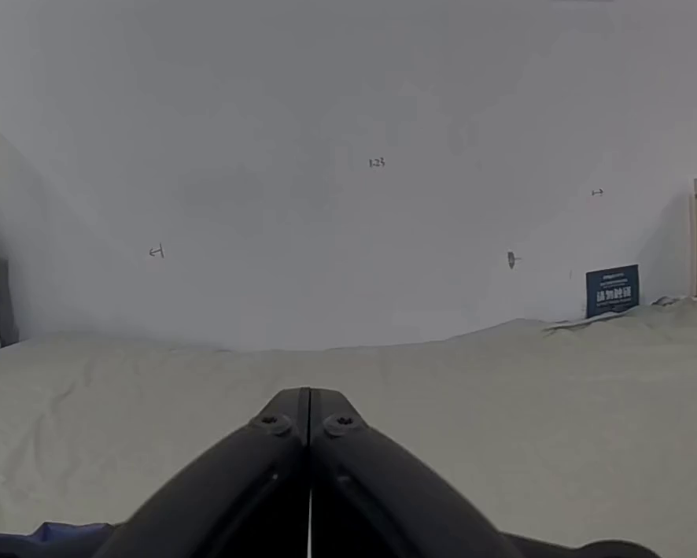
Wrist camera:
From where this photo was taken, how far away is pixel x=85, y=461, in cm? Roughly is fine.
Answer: 56 cm
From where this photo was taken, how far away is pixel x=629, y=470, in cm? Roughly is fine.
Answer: 47 cm
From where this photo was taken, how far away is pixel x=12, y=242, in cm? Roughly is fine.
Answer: 123 cm
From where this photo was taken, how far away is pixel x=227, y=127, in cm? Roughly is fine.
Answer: 113 cm
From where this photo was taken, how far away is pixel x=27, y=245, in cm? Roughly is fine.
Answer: 123 cm
